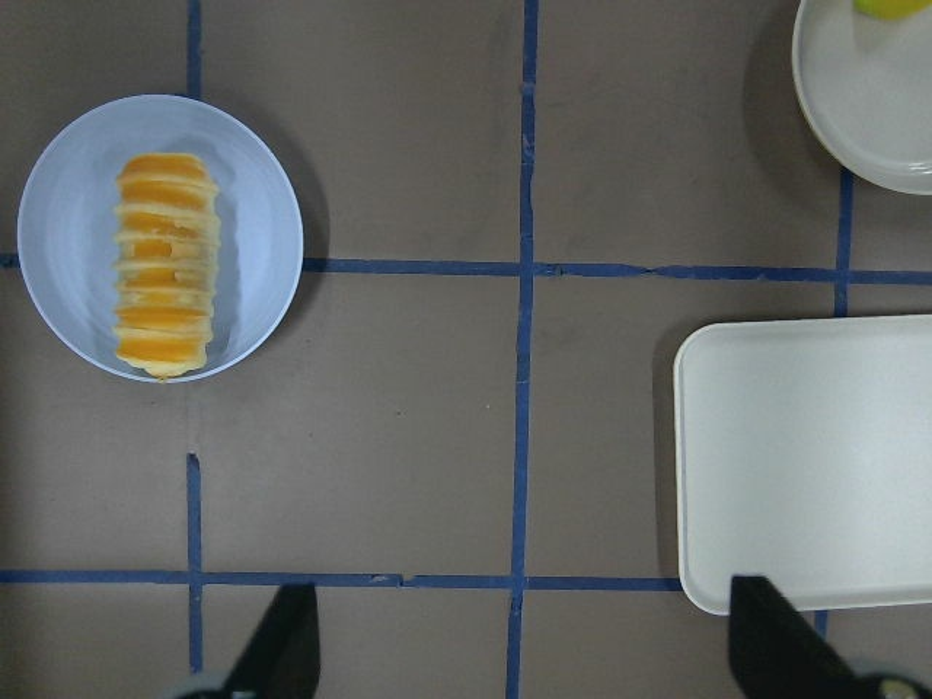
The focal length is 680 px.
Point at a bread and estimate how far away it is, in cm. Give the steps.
Pixel: (166, 262)
Edges: (165, 379), (169, 153)
Span in the image = √((169 - 165)² + (379 - 153)²) = 226 px
True span ≈ 15.3 cm
Depth = focal length · true span / span in the image = 680 · 15.3 / 226 = 46.0 cm
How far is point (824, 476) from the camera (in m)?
0.510
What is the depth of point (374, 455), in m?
0.507
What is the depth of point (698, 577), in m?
0.514
